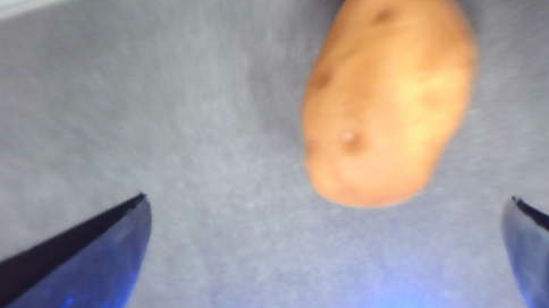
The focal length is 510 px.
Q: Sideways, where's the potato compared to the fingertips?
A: 2.1 cm right
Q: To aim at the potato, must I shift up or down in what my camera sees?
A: up
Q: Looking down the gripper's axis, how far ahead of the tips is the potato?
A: 6.5 cm
